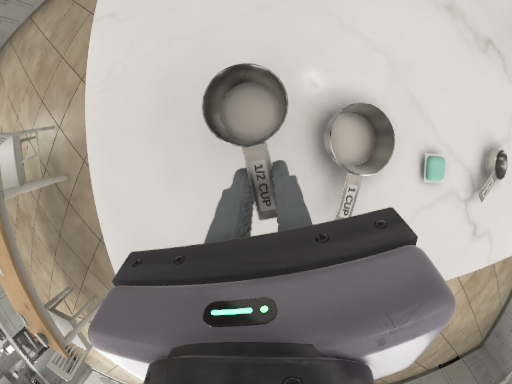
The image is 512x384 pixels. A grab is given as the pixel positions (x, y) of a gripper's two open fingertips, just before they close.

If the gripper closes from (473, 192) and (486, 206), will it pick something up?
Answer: No

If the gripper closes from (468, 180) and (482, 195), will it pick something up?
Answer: Yes

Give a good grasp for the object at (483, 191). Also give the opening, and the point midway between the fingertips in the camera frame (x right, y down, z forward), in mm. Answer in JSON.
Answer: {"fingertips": [[473, 178], [478, 200]], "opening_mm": 50, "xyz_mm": [394, -4, 252]}

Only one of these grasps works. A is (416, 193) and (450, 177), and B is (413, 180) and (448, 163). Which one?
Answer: B

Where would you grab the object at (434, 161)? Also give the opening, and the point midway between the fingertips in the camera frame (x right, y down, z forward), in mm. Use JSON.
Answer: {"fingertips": [[427, 188], [434, 147]], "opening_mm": 64, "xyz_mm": [267, -36, 258]}

